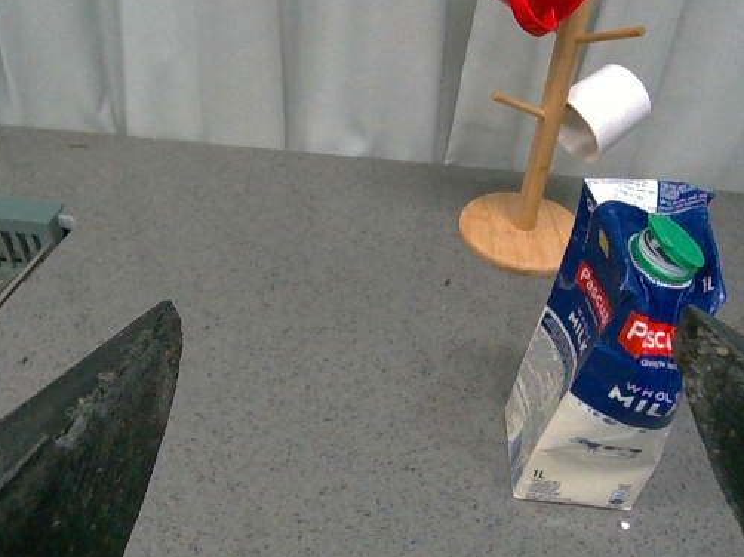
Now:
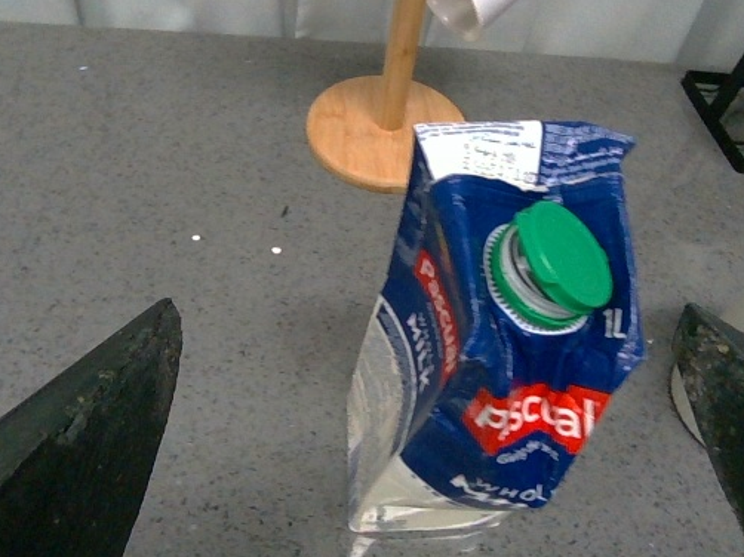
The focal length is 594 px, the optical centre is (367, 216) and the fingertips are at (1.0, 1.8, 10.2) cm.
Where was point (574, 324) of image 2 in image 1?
[684, 282]
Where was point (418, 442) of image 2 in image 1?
[585, 369]
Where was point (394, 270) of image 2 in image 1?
[559, 284]
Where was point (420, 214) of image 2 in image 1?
[585, 232]
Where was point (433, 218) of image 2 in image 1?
[596, 227]
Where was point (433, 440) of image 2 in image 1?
[597, 362]
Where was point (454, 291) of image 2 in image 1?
[610, 266]
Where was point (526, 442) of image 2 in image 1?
[658, 359]
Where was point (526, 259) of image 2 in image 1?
[655, 239]
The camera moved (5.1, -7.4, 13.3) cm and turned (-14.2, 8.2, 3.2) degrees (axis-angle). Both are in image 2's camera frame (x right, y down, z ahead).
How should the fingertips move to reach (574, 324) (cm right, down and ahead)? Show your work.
Match in image 1: (684, 282)
Lens distortion: small
With the camera's turn undone = (684, 282) rotated by (14.2, -8.2, -3.2) degrees = (582, 120)
Shift in y = 120 - 324 = -204 px
Pixels from centre = 120 - 216 = -96 px
Depth = (focal length * move down - pixels from centre * move ahead) / shift = (594 * (-7.4) - (-96) * 13.3) / (-204) = (-4395.6 - (-1276.8)) / (-204) = -3118.8 / (-204) = 15.3 cm
Right of the camera = (x - centre x) * depth / focal length = (574 - 367) * 15.3 / 594 = 5.3 cm
Down from the camera = (y - centre y) * depth / focal length = (324 - 216) * 15.3 / 594 = 2.8 cm
Offset = (right, down, depth) - fingertips = (5.3, 2.8, 15.3) - (1.0, 1.8, 10.2) = (4.3, 1.0, 5.1) cm
Would closing now pinch that exact spot? no
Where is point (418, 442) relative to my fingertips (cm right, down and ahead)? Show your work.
Match in image 1: (585, 369)
Lens distortion: small
With the camera's turn undone = (585, 369) rotated by (14.2, -8.2, -3.2) degrees = (491, 206)
Shift in y = 206 - 442 = -236 px
Pixels from centre = 206 - 216 = -10 px
Depth = (focal length * move down - pixels from centre * move ahead) / shift = (594 * (-7.4) - (-10) * 13.3) / (-236) = (-4395.6 - (-133)) / (-236) = -4262.6 / (-236) = 18.1 cm
Right of the camera = (x - centre x) * depth / focal length = (418 - 367) * 18.1 / 594 = 1.6 cm
Down from the camera = (y - centre y) * depth / focal length = (442 - 216) * 18.1 / 594 = 6.9 cm
Offset = (right, down, depth) - fingertips = (1.6, 6.9, 18.1) - (1.0, 1.8, 10.2) = (0.6, 5.1, 7.9) cm
Would closing now pinch that exact spot? no
